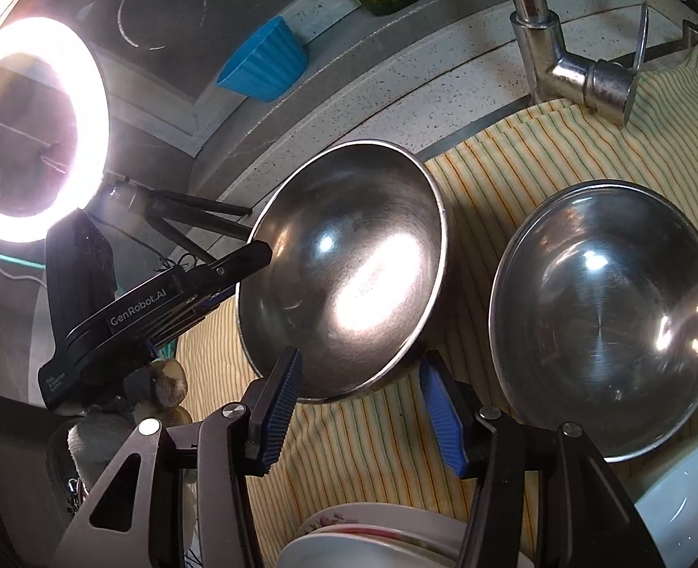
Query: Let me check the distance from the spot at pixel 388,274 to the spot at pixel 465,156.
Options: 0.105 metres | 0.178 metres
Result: 0.105 metres
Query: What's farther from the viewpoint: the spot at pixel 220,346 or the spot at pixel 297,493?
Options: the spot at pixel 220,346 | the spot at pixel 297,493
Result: the spot at pixel 220,346
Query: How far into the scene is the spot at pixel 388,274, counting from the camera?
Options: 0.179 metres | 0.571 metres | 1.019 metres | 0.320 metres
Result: 0.179 metres
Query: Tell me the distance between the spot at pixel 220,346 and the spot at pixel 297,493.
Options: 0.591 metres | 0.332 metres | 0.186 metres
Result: 0.186 metres
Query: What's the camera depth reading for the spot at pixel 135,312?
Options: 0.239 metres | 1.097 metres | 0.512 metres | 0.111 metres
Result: 0.111 metres
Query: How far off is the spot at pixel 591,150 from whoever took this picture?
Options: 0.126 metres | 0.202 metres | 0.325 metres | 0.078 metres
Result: 0.126 metres
